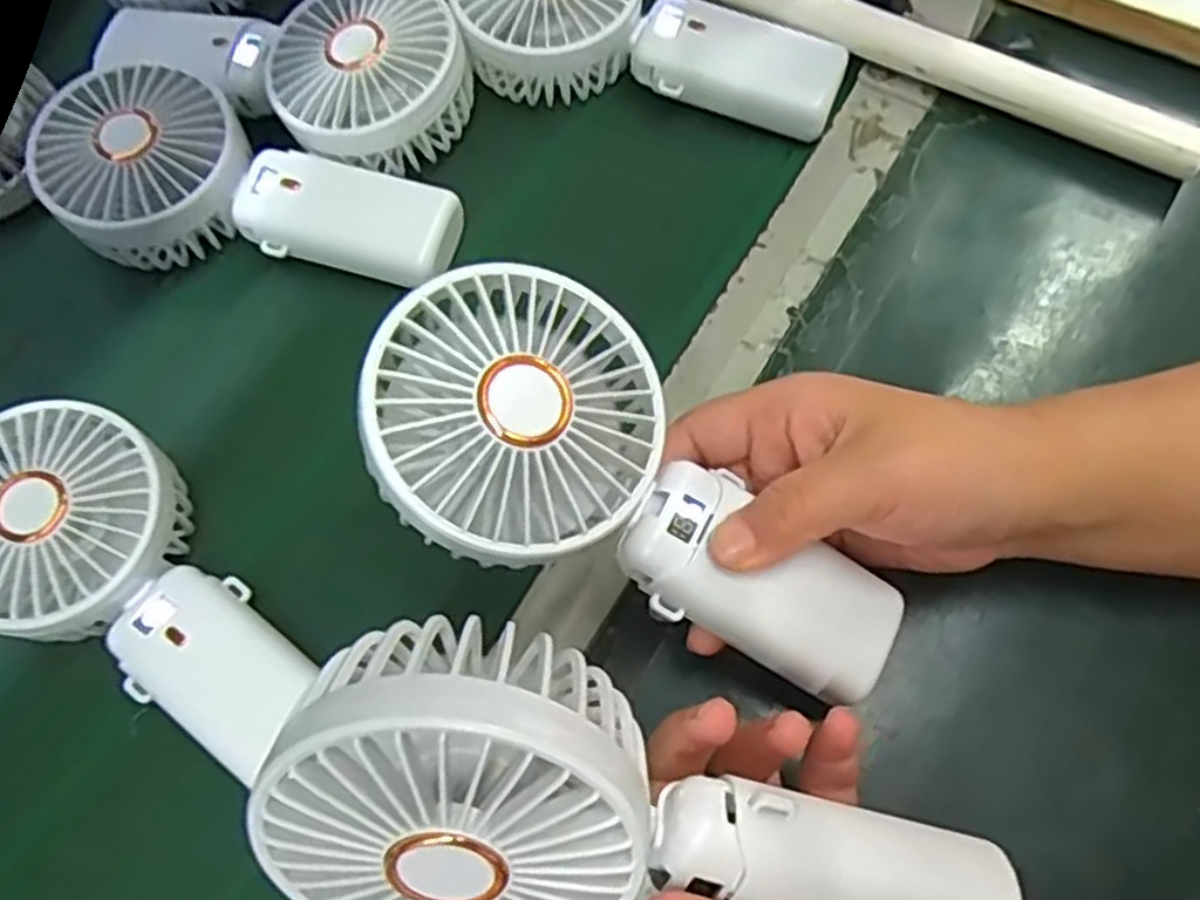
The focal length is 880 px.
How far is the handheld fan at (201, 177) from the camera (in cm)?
38.4
